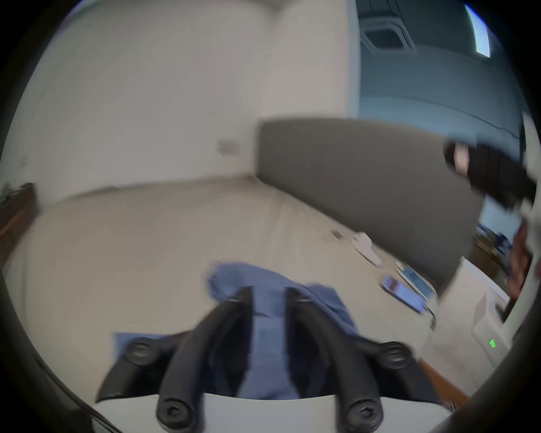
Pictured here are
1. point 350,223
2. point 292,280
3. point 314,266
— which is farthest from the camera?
point 350,223

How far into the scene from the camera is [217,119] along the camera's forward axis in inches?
42.41

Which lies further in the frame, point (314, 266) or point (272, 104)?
point (272, 104)

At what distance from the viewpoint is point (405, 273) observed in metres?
0.430

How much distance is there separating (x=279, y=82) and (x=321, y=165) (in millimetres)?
872

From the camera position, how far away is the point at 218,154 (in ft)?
3.982

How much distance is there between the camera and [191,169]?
3.773 feet

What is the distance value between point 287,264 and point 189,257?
29.5 cm

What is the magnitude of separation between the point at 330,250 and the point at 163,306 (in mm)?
537

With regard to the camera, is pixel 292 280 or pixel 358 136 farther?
pixel 358 136

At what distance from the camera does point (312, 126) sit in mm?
773

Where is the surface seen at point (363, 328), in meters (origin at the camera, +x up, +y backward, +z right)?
(-0.256, -0.270, 0.212)

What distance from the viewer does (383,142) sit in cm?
48.5

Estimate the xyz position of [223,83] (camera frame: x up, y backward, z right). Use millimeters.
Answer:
(1067, -944, -377)

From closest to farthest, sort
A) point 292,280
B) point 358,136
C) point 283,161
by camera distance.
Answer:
point 292,280, point 358,136, point 283,161

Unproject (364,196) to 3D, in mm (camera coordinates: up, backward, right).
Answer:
(90, -610, 401)

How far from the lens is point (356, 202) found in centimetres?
65.1

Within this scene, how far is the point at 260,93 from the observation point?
44.44 inches

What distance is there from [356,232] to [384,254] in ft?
0.562

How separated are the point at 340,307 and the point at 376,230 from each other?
1.388 ft

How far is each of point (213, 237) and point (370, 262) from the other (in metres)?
0.572

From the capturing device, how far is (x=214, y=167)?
124.9cm

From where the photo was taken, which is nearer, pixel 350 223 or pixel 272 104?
pixel 350 223
